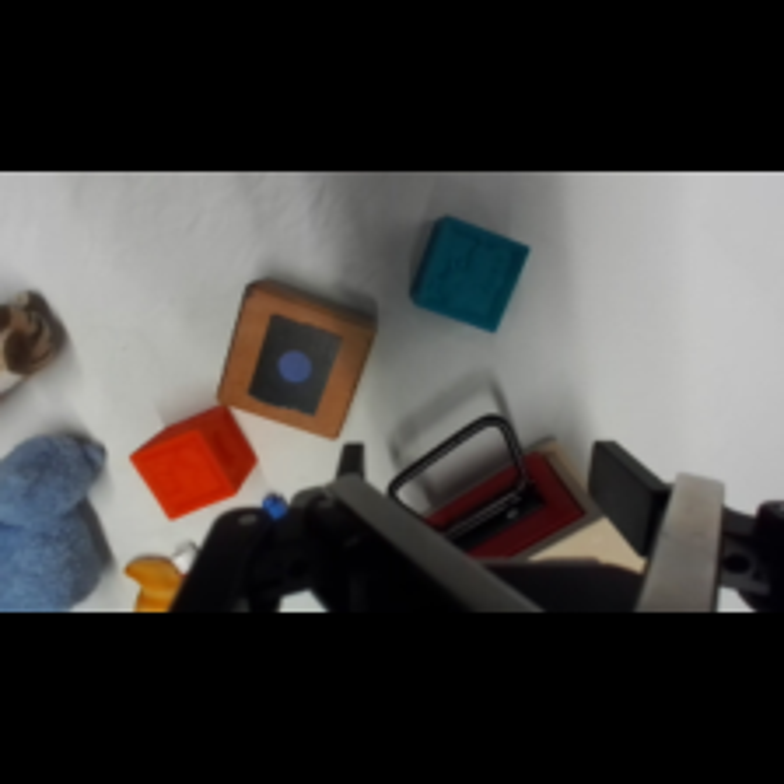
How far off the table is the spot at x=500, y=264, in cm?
Its height is 5.1 cm.
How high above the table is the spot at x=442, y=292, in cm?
It's 5.1 cm up.
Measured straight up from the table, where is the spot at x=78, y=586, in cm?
Its height is 4.1 cm.
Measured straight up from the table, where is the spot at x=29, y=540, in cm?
Its height is 4.7 cm.
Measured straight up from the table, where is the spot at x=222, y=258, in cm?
It's 0.0 cm up.
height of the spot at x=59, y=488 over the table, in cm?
Its height is 4.3 cm.
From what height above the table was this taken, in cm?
The camera is at 31.7 cm.
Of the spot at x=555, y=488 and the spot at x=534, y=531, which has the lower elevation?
The spot at x=555, y=488 is lower.
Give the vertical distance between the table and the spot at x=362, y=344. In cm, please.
Its height is 3.8 cm.
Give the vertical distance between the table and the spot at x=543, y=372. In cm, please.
Its height is 0.0 cm.
